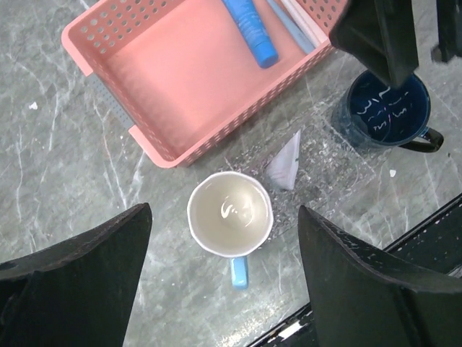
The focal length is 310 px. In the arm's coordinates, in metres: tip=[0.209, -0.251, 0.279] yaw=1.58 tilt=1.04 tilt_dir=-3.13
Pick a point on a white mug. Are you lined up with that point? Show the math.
White mug: pixel (229, 213)
Where the gripper would land, going straight down: (231, 217)
Error right in the image ≈ -0.001 m
Error up in the image ≈ 0.005 m
Image right, in the arm's axes = (cos(yaw), sin(yaw)) = (cos(1.58), sin(1.58)) = (-0.009, 1.000)
Image up, in the arm's axes = (-sin(yaw), cos(yaw)) = (-1.000, -0.009)
Move = error right × image right + error up × image up = -0.001 × (-0.009, 1.000) + 0.005 × (-1.000, -0.009) = (-0.005, -0.001) m
Goal = tip + move = (0.209, -0.251) + (-0.005, -0.001) = (0.204, -0.252) m
Length of the move = √((-0.005)² + (-0.001)²) = 0.005 m
Lined up (within 0.02 m)? 0.005 < 0.02, so yes
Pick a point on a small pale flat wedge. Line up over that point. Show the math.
Small pale flat wedge: pixel (285, 163)
Where the gripper would land, going straight down: (231, 217)
Error right in the image ≈ 0.049 m
Error up in the image ≈ 0.049 m
Image right, in the arm's axes = (cos(yaw), sin(yaw)) = (cos(1.58), sin(1.58)) = (-0.009, 1.000)
Image up, in the arm's axes = (-sin(yaw), cos(yaw)) = (-1.000, -0.009)
Move = error right × image right + error up × image up = 0.049 × (-0.009, 1.000) + 0.049 × (-1.000, -0.009) = (-0.049, 0.049) m
Goal = tip + move = (0.209, -0.251) + (-0.049, 0.049) = (0.160, -0.202) m
Length of the move = √((-0.049)² + 0.049²) = 0.069 m
Lined up already (within 0.02 m)? 0.069 ≥ 0.02, so no
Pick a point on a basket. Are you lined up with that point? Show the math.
Basket: pixel (180, 87)
Where the gripper would land, going straight down: (231, 217)
Error right in the image ≈ -0.073 m
Error up in the image ≈ 0.179 m
Image right, in the arm's axes = (cos(yaw), sin(yaw)) = (cos(1.58), sin(1.58)) = (-0.009, 1.000)
Image up, in the arm's axes = (-sin(yaw), cos(yaw)) = (-1.000, -0.009)
Move = error right × image right + error up × image up = -0.073 × (-0.009, 1.000) + 0.179 × (-1.000, -0.009) = (-0.178, -0.075) m
Goal = tip + move = (0.209, -0.251) + (-0.178, -0.075) = (0.031, -0.326) m
Length of the move = √((-0.178)² + (-0.075)²) = 0.193 m
Lined up (within 0.02 m)? 0.193 ≥ 0.02, so no
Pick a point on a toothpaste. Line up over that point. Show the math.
Toothpaste: pixel (249, 29)
Where the gripper would land, going straight down: (231, 217)
Error right in the image ≈ 0.019 m
Error up in the image ≈ 0.245 m
Image right, in the arm's axes = (cos(yaw), sin(yaw)) = (cos(1.58), sin(1.58)) = (-0.009, 1.000)
Image up, in the arm's axes = (-sin(yaw), cos(yaw)) = (-1.000, -0.009)
Move = error right × image right + error up × image up = 0.019 × (-0.009, 1.000) + 0.245 × (-1.000, -0.009) = (-0.245, 0.017) m
Goal = tip + move = (0.209, -0.251) + (-0.245, 0.017) = (-0.036, -0.234) m
Length of the move = √((-0.245)² + 0.017²) = 0.246 m
Lined up already (within 0.02 m)? 0.246 ≥ 0.02, so no
